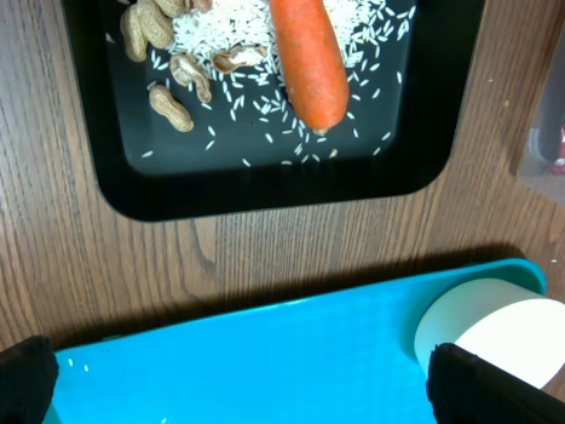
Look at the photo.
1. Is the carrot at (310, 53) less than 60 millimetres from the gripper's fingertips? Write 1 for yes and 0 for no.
0
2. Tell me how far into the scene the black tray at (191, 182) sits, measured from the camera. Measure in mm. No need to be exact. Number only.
229
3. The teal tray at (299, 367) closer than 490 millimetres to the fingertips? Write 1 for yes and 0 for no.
1
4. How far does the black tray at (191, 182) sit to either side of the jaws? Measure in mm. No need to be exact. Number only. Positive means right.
-30
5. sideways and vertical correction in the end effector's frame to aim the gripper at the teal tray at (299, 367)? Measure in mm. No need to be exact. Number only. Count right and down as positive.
(46, 179)
